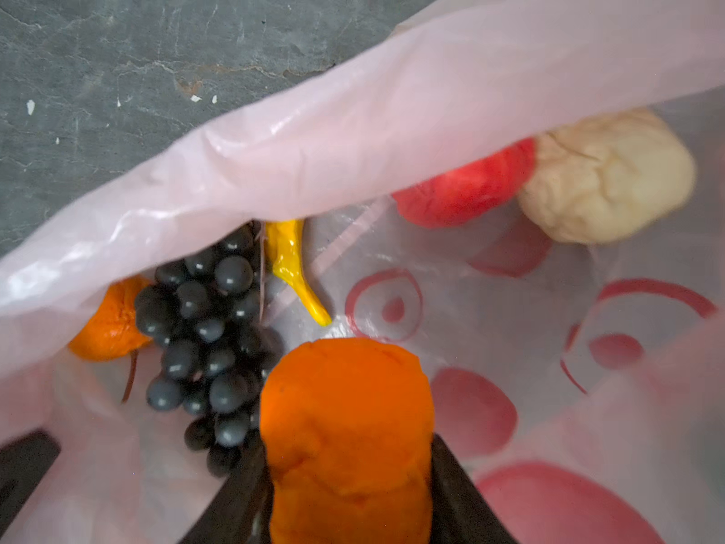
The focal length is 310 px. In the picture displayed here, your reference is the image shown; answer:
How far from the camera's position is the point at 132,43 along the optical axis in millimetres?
216

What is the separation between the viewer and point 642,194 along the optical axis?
134 mm

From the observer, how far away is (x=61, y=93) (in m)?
0.218

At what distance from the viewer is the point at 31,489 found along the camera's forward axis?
12.5cm

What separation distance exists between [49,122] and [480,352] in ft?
1.121

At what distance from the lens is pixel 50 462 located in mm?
131

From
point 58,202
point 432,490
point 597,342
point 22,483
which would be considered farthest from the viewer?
point 58,202

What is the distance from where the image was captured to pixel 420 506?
75mm

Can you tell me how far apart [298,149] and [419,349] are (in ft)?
0.478

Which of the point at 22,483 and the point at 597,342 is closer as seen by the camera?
the point at 22,483

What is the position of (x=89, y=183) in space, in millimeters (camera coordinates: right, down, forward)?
(-198, -60, 214)

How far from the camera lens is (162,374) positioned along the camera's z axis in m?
0.151

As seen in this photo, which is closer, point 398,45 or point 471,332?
point 398,45

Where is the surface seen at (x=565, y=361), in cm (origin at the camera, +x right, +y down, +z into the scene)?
(12.4, 5.2, 19.1)

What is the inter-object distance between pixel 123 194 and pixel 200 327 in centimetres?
9.6

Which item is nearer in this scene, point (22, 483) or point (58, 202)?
point (22, 483)

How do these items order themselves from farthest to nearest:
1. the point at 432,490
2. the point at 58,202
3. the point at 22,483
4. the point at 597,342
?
the point at 58,202 → the point at 597,342 → the point at 22,483 → the point at 432,490

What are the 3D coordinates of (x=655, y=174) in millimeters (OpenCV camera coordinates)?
(122, -38, 131)

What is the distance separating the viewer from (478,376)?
0.631 feet

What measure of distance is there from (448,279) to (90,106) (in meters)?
0.279

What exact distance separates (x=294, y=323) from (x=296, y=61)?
168 millimetres

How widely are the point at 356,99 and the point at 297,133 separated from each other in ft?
0.058

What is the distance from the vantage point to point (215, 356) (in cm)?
15.9
